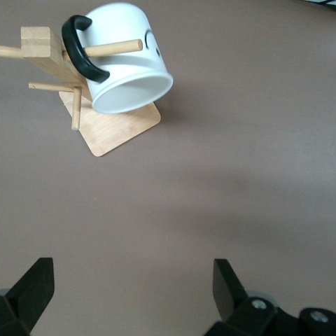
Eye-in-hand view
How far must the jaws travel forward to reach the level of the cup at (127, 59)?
Approx. 10.6 centimetres.

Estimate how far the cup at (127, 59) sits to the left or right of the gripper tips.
About 1.2 centimetres left, I think.

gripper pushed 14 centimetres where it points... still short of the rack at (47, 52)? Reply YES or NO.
NO.

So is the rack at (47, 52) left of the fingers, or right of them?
The rack at (47, 52)? left.

